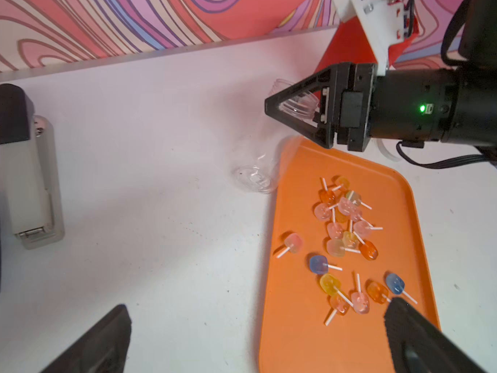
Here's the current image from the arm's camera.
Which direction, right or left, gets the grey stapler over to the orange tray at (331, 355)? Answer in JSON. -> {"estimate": "right"}
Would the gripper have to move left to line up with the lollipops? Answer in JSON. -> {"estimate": false}
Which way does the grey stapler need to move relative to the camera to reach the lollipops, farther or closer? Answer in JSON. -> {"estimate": "farther"}
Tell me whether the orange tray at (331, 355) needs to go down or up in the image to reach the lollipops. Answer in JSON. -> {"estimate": "up"}
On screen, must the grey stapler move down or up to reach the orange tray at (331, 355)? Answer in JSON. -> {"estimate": "down"}
